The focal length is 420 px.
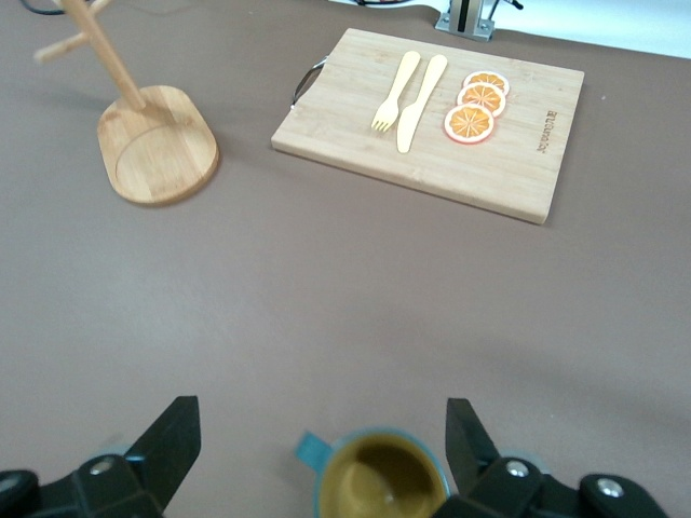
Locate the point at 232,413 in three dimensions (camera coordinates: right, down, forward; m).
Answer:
(-0.103, 0.133, 0.370)

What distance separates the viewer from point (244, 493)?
0.338 meters

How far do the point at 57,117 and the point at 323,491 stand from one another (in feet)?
2.064

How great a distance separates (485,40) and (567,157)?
9.01 inches

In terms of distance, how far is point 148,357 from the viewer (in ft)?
1.322

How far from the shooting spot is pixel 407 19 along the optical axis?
0.631m

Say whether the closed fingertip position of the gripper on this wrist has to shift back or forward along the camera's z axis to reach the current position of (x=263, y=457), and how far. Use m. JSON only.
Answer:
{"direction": "forward", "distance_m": 0.187}

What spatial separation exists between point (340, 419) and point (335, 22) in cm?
58.4

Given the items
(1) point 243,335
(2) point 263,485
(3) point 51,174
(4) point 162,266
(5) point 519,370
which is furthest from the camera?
(3) point 51,174

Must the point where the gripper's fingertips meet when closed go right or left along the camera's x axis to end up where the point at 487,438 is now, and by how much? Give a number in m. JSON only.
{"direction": "right", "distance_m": 0.050}

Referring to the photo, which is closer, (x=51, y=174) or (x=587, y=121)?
(x=587, y=121)

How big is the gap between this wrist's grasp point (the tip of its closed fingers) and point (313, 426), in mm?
211

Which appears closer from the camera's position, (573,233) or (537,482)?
(537,482)

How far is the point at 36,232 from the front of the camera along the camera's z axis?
19.35 inches

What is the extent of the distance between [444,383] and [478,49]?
46.9 cm

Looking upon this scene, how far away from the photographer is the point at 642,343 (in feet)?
1.216

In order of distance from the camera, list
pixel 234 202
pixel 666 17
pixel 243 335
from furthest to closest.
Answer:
1. pixel 666 17
2. pixel 234 202
3. pixel 243 335

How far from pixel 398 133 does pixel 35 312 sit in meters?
0.444

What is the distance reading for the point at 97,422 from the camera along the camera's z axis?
37.7 centimetres

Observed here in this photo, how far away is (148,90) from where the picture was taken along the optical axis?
58.6cm

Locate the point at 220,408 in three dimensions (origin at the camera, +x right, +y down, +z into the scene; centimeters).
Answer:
(-11.5, 13.0, 37.4)

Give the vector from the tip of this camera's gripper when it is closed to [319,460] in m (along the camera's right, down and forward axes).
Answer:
(-0.014, 0.099, 0.178)

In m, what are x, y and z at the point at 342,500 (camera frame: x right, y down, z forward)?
(-0.004, 0.148, 0.260)

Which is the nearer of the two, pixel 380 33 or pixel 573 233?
pixel 573 233

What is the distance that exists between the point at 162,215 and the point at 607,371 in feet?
1.591

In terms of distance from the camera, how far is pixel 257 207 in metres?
0.481

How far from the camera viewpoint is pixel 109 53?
49.3 centimetres
